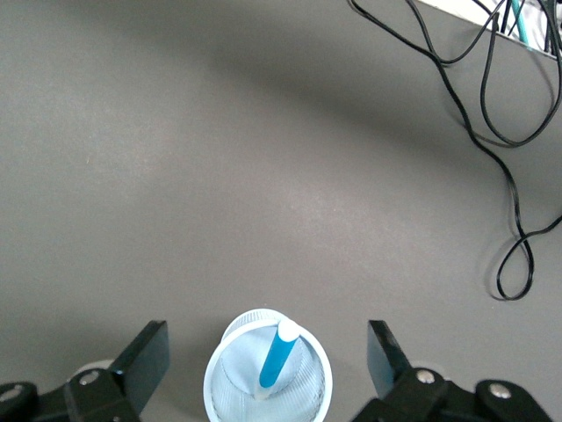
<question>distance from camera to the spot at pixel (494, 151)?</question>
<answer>Estimated at 39.2 cm.</answer>
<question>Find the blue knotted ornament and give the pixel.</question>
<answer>There isn't a blue knotted ornament in this view.</answer>
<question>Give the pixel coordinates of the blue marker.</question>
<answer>(277, 356)</answer>
